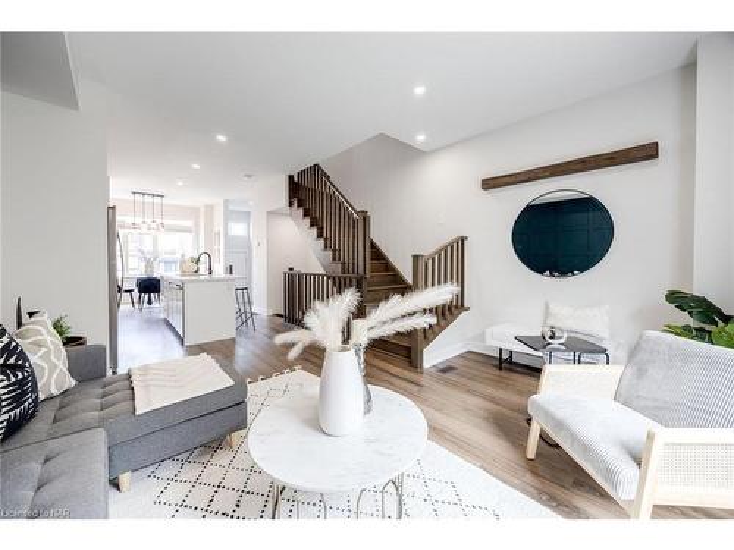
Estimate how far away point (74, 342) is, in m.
2.388
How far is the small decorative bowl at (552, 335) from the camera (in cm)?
242.6
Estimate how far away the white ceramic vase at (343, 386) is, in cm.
117.4
